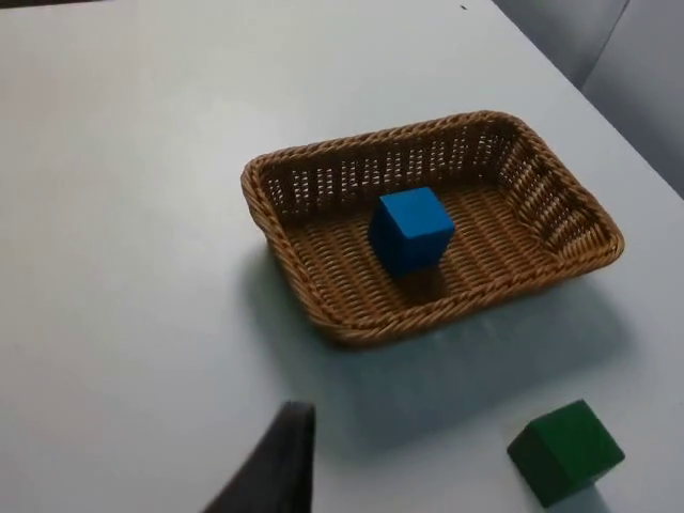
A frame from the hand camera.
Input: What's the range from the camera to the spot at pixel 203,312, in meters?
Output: about 0.522 meters
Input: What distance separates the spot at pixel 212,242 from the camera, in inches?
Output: about 22.3 inches
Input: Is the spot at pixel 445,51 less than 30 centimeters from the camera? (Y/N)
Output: N
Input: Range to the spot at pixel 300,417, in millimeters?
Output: about 106 millimeters
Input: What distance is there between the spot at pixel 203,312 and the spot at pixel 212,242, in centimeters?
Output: about 7.4 centimeters
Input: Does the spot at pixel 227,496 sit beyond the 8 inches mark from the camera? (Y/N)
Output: N
